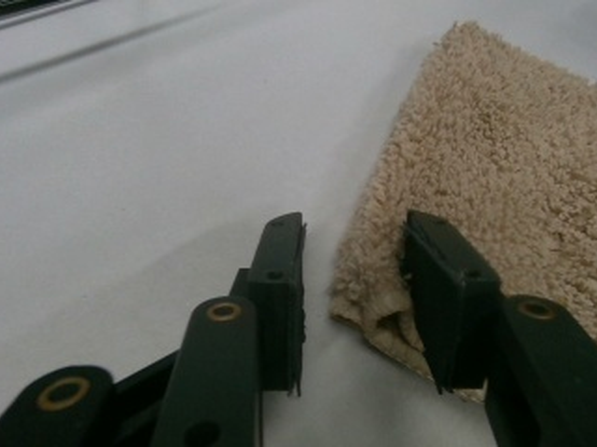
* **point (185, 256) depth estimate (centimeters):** 11.1
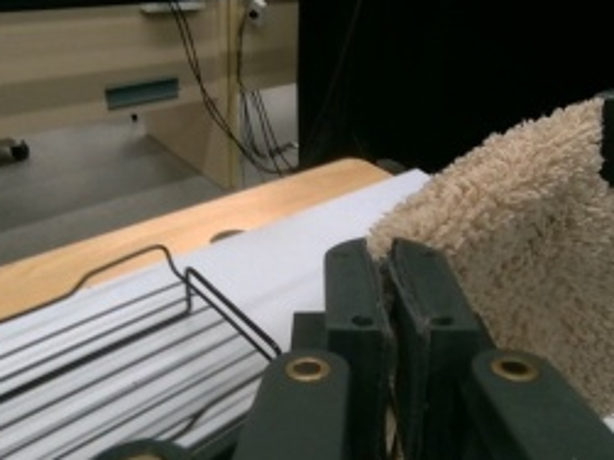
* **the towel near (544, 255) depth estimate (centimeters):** 14.6
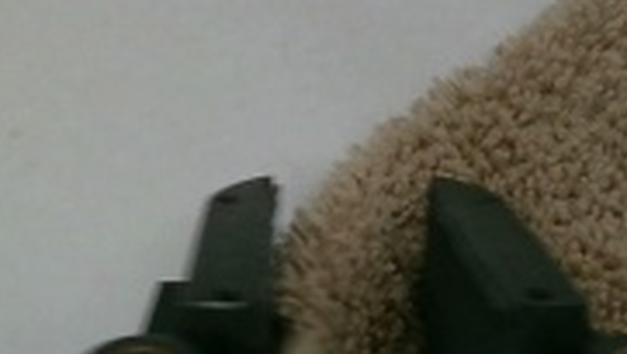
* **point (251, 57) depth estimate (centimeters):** 14.0
